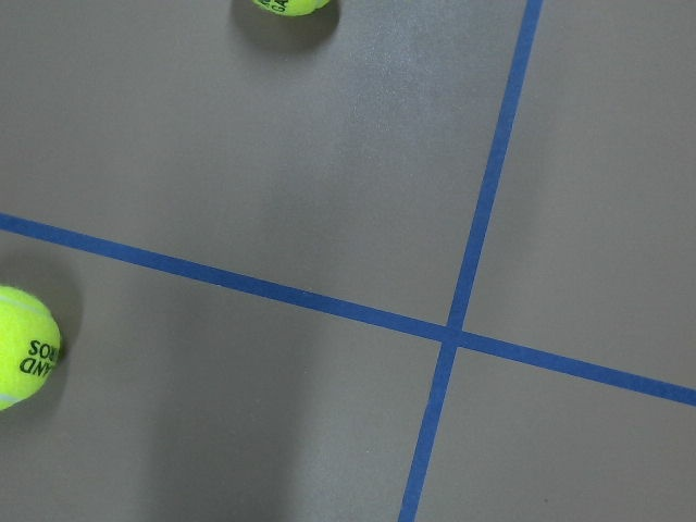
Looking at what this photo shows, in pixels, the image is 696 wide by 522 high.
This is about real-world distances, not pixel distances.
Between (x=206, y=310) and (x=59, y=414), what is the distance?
11.0 cm

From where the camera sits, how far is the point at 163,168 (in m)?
0.32

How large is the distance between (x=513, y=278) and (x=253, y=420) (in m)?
0.18

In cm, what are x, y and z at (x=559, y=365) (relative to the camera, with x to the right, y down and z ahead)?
(13.3, 6.7, 31.6)

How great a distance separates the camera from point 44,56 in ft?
1.04

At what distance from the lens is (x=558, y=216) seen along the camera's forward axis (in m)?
0.32

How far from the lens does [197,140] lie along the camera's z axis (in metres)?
0.32

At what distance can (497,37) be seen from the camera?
0.32 meters

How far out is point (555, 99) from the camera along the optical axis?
32.3 centimetres

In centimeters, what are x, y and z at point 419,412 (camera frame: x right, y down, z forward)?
(4.4, 9.6, 31.4)

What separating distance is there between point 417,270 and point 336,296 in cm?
5.3

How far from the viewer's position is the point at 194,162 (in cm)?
31.7

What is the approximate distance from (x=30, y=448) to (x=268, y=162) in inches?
9.05

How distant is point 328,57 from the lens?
1.055 feet

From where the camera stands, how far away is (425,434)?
31.3 centimetres

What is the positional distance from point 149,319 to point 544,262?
0.823 feet

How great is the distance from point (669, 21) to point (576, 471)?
0.30 metres

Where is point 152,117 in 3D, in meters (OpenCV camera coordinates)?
(-0.124, -0.090, 0.318)
